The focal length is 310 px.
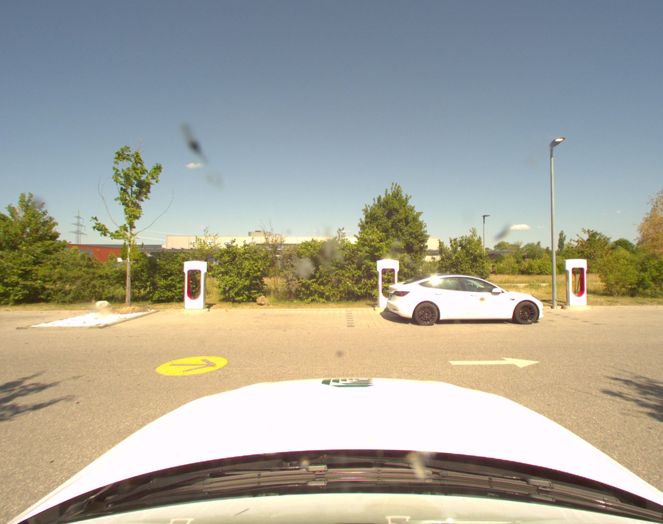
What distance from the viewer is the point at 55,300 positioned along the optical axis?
1506 centimetres

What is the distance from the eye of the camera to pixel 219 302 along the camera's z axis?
44.5ft

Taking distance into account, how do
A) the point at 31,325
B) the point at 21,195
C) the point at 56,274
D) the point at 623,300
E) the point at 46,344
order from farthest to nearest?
the point at 21,195 > the point at 56,274 > the point at 623,300 > the point at 31,325 > the point at 46,344

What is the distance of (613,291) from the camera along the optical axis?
13.5 m

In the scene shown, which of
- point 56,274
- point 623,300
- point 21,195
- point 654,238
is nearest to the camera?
point 623,300

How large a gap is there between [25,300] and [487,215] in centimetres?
2678

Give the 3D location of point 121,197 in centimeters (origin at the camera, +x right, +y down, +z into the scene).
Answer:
(-771, -235, 1176)

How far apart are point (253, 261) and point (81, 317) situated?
6.03m

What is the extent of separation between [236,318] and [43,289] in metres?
11.1

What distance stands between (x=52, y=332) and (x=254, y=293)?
669 cm

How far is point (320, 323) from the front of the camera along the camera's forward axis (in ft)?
29.8

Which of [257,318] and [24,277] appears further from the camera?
[24,277]

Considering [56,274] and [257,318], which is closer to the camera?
[257,318]

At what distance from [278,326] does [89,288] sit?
10.3 meters

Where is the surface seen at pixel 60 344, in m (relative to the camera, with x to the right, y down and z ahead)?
(-5.79, 1.74, 6.91)

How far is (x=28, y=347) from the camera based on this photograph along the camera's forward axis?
6535mm

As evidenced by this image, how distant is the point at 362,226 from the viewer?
16.6 metres

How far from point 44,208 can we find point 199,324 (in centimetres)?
1715

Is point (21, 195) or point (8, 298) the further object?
point (21, 195)

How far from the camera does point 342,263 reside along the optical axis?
1339 centimetres

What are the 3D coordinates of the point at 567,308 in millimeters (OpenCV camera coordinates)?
(8635, 1669, 11064)

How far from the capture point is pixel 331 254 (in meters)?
13.8

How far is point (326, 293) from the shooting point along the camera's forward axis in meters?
13.2
